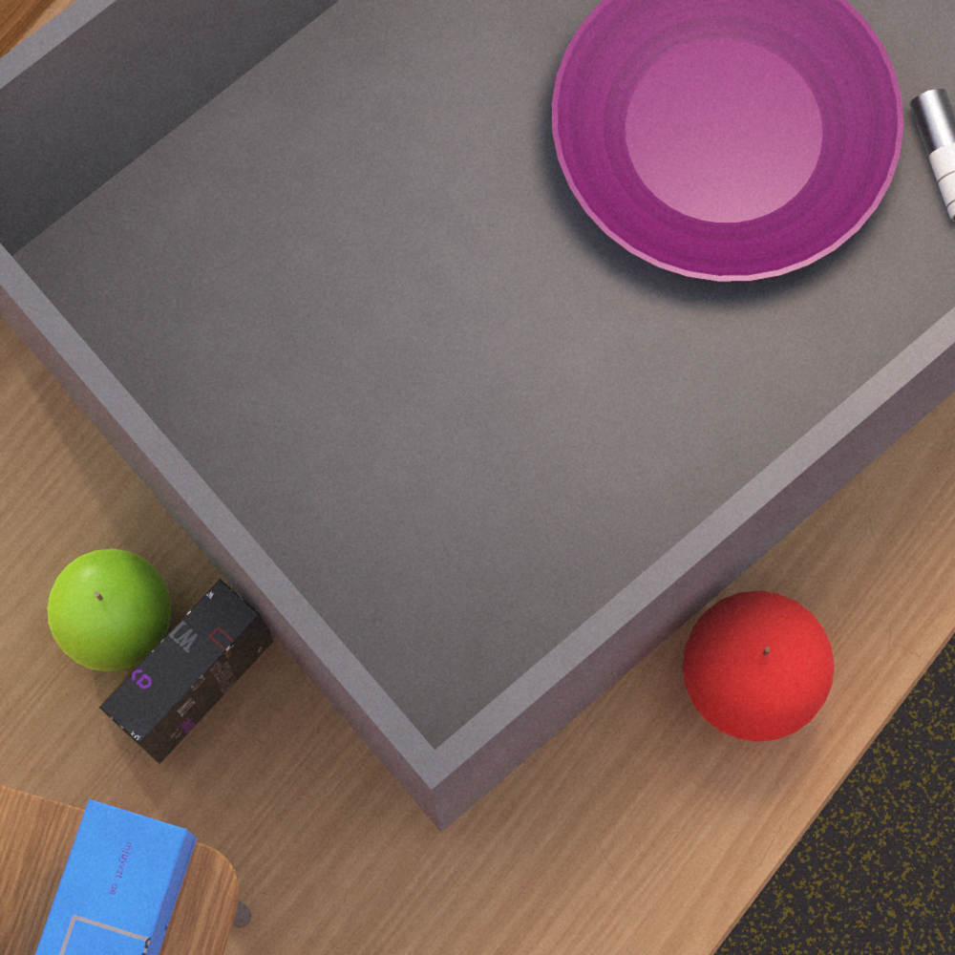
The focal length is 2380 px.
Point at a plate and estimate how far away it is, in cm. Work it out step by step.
Location: (728, 130)
Endpoints: (554, 140), (901, 140)
Size in pixels = 901 - 554 = 347 px
Physical size ~ 18.6 cm
Distance = focal length * physical size / size in pixels = 2380 * 18.6 / 347 = 127.6 cm
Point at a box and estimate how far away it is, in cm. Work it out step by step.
Location: (188, 671)
Endpoints: (128, 736), (249, 606)
Size in pixels = sqrt((249 - 128)**2 + (736 - 606)**2) = 178 px
Physical size ~ 8.6 cm
Distance = focal length * physical size / size in pixels = 2380 * 8.6 / 178 = 115.0 cm
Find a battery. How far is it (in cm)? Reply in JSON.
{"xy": [938, 139], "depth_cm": 127.7}
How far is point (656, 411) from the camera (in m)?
1.260
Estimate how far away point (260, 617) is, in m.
1.169
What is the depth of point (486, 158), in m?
1.298
